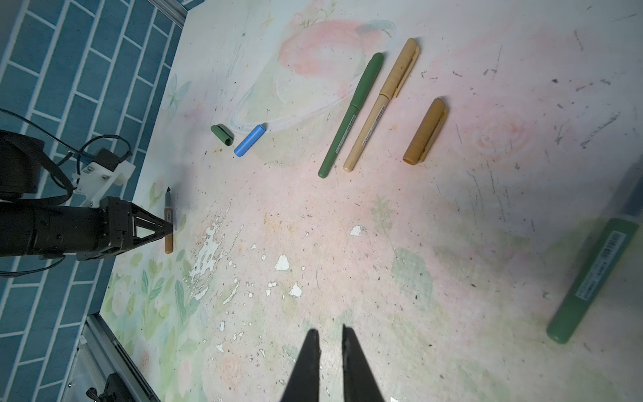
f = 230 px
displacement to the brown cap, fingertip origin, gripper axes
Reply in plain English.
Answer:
The fingertips need to go 3.6 inches to the right, 2.2 inches up and 5.9 inches forward.
